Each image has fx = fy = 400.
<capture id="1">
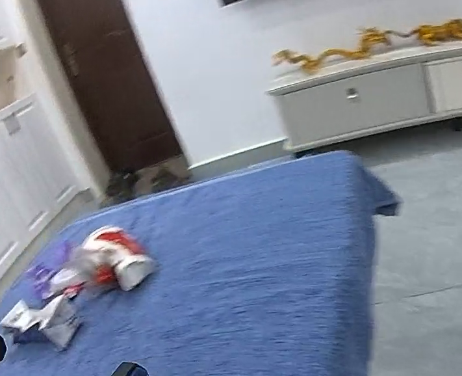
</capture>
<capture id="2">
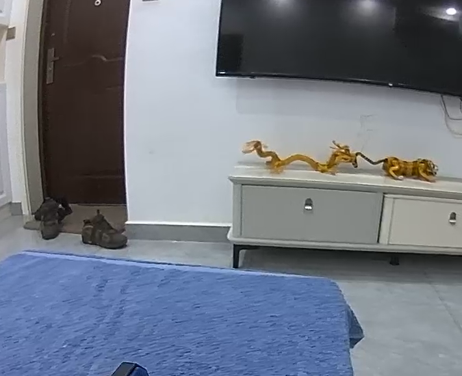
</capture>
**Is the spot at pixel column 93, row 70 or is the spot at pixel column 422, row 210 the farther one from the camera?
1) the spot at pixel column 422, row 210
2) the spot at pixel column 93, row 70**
2

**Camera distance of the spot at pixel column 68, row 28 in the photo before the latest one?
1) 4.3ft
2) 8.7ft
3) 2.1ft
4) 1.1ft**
2

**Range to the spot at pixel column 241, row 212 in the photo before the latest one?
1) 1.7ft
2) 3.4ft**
1

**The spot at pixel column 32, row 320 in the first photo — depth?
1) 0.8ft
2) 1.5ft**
2

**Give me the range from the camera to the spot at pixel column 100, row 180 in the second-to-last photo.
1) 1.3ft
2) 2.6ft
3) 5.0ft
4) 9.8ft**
4

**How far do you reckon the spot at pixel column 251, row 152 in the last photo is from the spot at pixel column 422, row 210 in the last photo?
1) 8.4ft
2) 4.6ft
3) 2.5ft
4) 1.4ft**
3

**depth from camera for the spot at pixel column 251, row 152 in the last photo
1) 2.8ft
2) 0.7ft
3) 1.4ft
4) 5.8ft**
4

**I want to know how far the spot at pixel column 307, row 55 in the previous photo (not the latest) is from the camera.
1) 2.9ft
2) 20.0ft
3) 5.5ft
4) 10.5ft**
3

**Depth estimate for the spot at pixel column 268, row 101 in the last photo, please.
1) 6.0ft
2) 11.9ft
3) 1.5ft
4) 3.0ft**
1

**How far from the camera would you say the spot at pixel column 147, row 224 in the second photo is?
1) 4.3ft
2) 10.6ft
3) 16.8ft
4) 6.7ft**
4

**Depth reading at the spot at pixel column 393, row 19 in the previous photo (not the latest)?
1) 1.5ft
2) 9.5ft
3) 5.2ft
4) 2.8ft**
3

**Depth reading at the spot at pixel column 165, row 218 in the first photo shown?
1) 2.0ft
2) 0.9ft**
1

